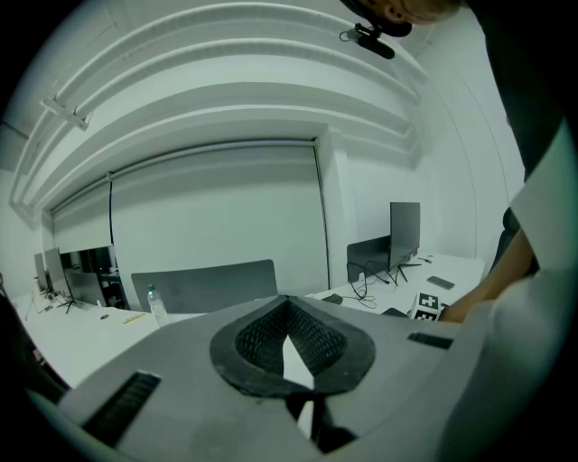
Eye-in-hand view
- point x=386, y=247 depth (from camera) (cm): 79.9
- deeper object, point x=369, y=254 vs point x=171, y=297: point x=369, y=254
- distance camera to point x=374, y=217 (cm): 85.8
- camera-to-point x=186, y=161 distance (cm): 76.3
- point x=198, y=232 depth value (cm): 80.2
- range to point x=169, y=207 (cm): 75.0
